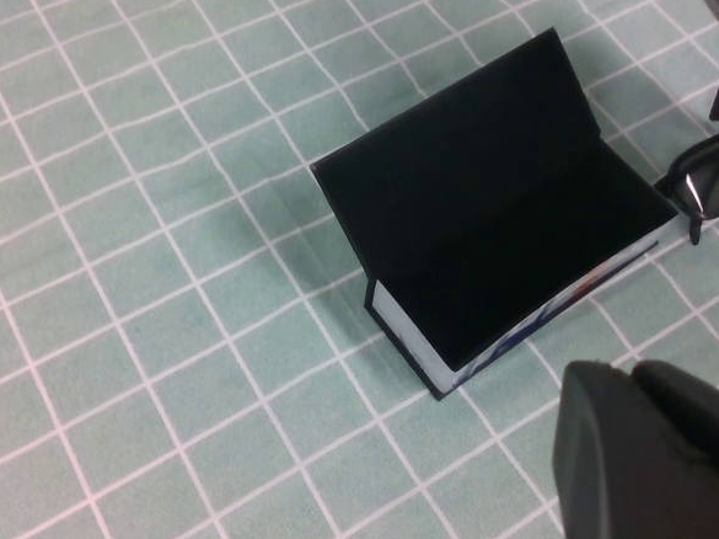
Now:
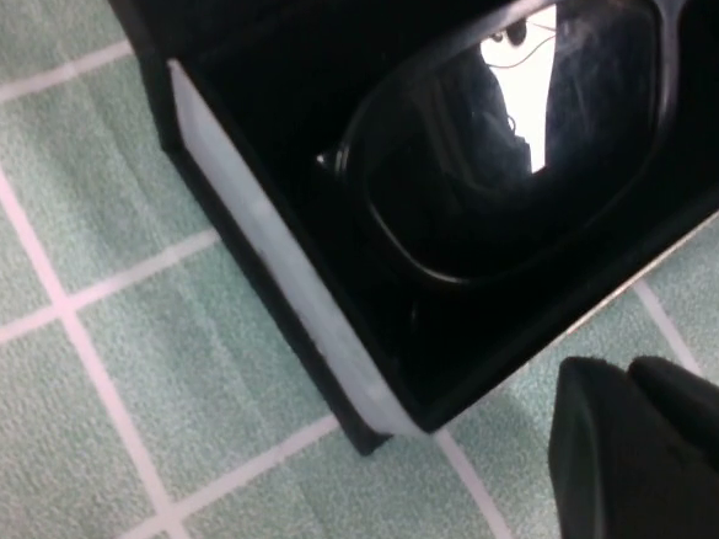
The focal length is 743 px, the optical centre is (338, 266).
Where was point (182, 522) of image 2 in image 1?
[382, 421]
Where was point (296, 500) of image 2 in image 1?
[417, 414]
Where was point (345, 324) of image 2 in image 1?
[430, 346]
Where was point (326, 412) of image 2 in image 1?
[425, 388]
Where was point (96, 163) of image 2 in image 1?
[344, 313]
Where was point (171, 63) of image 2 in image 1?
[377, 280]
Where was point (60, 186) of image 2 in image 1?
[334, 320]
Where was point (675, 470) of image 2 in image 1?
on the gripper
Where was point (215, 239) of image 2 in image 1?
[384, 334]
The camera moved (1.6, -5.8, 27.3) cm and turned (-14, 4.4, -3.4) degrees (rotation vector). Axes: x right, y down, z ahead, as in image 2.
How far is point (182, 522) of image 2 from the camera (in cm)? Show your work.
In image 1: (382, 421)
Lens distortion: small
With the camera's turn undone = (382, 421) rotated by (14, -4.4, 3.4) degrees = (321, 238)
Shift in y = 238 − 522 = -284 px
Pixels from centre = 238 − 266 = -28 px
Depth = (focal length × move down − pixels from centre × move ahead) ÷ shift = (743 × (-5.8) − (-28) × 27.3) ÷ (-284) = (-4309.4 − (-764.4)) ÷ (-284) = -3545 ÷ (-284) = 12.5 cm
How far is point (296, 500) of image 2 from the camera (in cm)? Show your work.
In image 1: (417, 414)
Lens distortion: small
With the camera's turn undone = (417, 414) rotated by (14, -4.4, 3.4) degrees = (355, 233)
Shift in y = 233 − 500 = -267 px
Pixels from centre = 233 − 266 = -33 px
Depth = (focal length × move down − pixels from centre × move ahead) ÷ shift = (743 × (-5.8) − (-33) × 27.3) ÷ (-267) = (-4309.4 − (-900.9)) ÷ (-267) = -3408.5 ÷ (-267) = 12.8 cm
